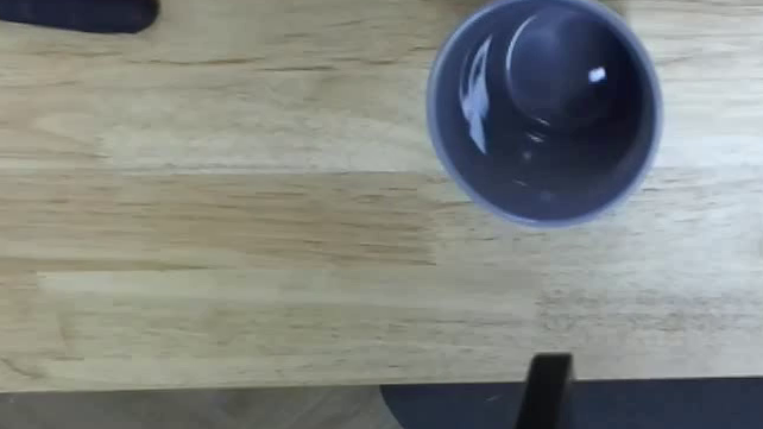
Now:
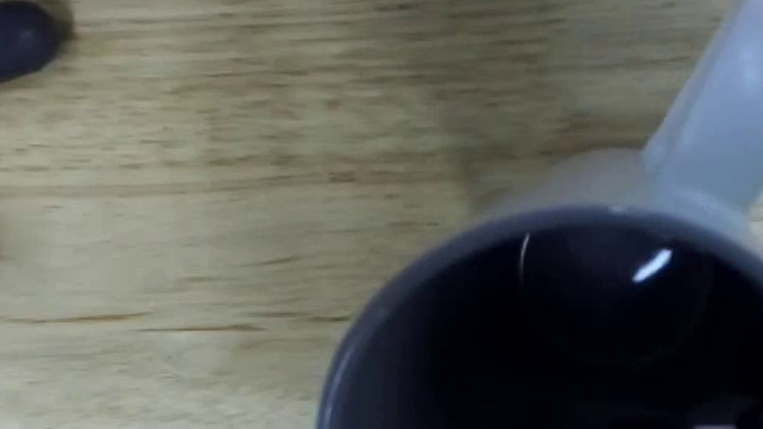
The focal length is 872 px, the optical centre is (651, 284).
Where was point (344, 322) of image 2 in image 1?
[390, 64]
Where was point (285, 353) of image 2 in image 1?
[352, 85]
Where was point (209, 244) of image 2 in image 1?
[302, 11]
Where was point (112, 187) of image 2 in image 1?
out of view
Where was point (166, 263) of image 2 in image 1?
[274, 24]
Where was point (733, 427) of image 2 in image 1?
on the gripper
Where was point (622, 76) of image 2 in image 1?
out of view
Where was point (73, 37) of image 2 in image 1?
out of view
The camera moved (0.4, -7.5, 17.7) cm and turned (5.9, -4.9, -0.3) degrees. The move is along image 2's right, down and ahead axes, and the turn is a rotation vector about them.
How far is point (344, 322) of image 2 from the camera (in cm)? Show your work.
In image 1: (390, 64)
Lens distortion: small
With the camera's turn undone = (390, 64) rotated by (-5.9, 4.9, 0.3) degrees = (475, 160)
Parallax in y = 160 - 322 = -162 px
Pixels from centre = 160 - 284 = -124 px
Depth = (focal length * move down - pixels from centre * move ahead) / parallax = (872 * (-7.5) - (-124) * 17.7) / (-162) = (-6540 - (-2194.8)) / (-162) = -4345.2 / (-162) = 26.8 cm
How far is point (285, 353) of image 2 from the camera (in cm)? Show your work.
In image 1: (352, 85)
Lens distortion: small
With the camera's turn undone = (352, 85) rotated by (-5.9, 4.9, 0.3) degrees = (438, 180)
Parallax in y = 180 - 353 = -173 px
Pixels from centre = 180 - 284 = -104 px
Depth = (focal length * move down - pixels from centre * move ahead) / parallax = (872 * (-7.5) - (-104) * 17.7) / (-173) = (-6540 - (-1840.8)) / (-173) = -4699.2 / (-173) = 27.2 cm
